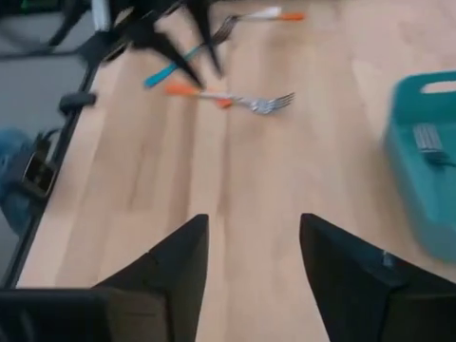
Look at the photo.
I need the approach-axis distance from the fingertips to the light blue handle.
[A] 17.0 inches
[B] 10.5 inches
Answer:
[A]
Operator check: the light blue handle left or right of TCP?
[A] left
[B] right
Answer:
[A]
